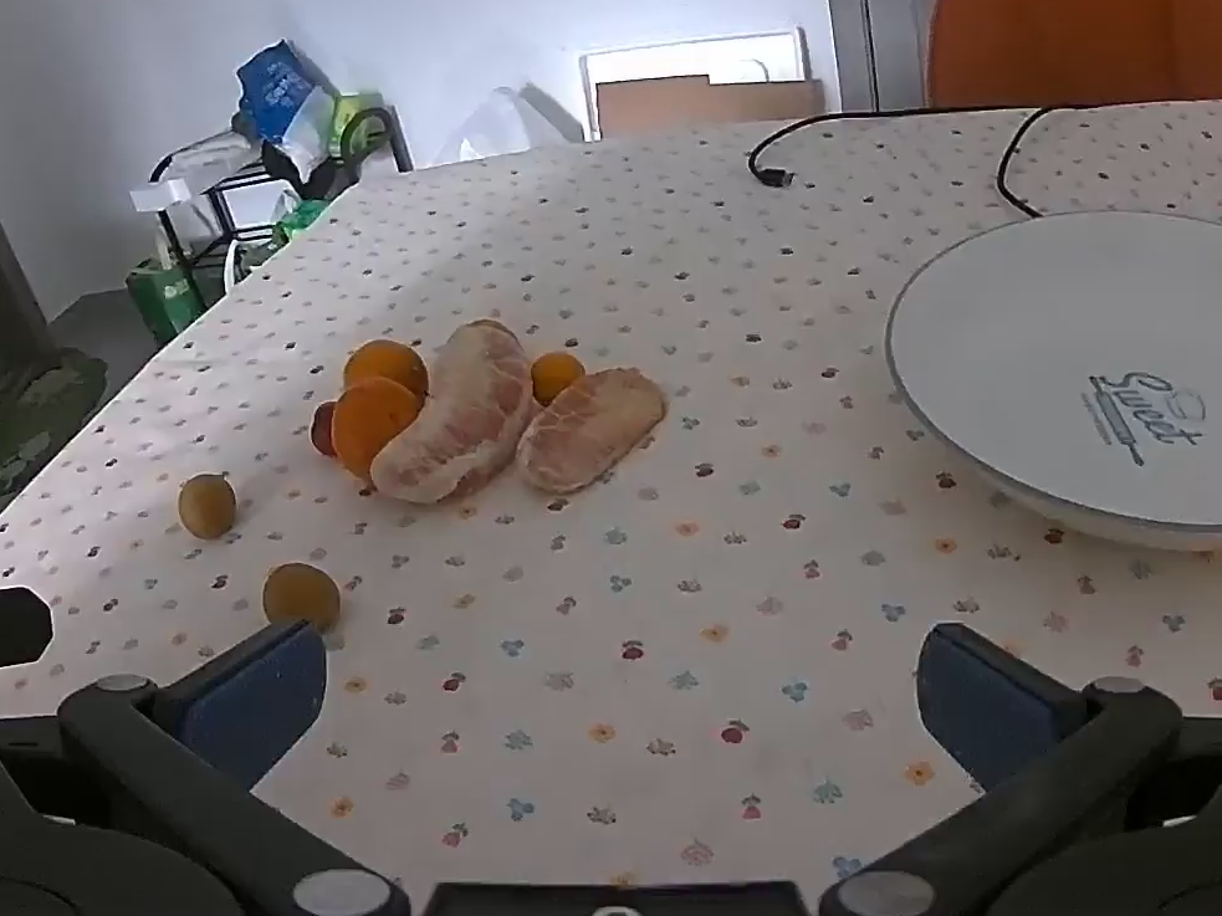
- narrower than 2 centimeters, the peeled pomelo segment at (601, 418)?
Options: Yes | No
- No
